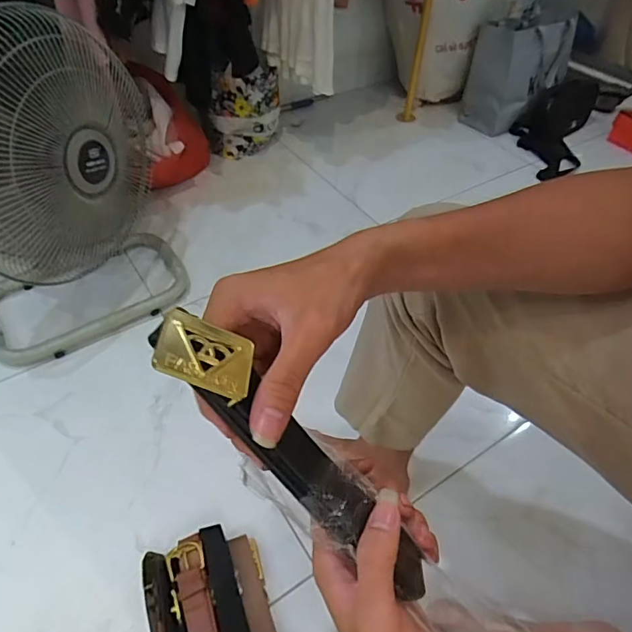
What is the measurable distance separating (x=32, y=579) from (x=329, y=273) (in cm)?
72.0

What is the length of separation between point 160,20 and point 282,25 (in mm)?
379

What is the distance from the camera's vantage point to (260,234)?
3.964 ft

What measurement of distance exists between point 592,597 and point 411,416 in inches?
15.96

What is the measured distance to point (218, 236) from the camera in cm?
120.2

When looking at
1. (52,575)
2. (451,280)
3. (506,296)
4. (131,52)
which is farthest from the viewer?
(131,52)

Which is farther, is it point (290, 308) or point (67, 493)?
point (67, 493)

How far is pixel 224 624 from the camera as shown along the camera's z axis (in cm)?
63.7

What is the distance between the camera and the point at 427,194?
4.667ft

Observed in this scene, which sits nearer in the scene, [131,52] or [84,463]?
[84,463]

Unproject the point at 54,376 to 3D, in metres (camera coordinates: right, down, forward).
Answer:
(-0.502, 0.116, 0.929)

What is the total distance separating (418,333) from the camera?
0.464 m

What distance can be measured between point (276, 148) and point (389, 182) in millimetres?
363

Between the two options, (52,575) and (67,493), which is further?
(67,493)

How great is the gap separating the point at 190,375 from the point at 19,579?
0.692 m

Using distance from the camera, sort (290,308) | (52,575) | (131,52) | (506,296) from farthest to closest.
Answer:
(131,52) > (52,575) > (506,296) > (290,308)

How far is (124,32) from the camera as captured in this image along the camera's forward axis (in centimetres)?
96.0

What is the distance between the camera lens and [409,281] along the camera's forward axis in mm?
332

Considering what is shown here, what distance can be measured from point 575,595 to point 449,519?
19.4 centimetres

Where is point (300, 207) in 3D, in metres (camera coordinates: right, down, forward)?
(-0.041, -0.292, 1.297)

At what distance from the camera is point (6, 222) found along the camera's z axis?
28.45 inches

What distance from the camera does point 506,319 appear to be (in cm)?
39.1

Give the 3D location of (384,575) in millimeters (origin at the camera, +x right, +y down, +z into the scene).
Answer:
(37, 138, 262)
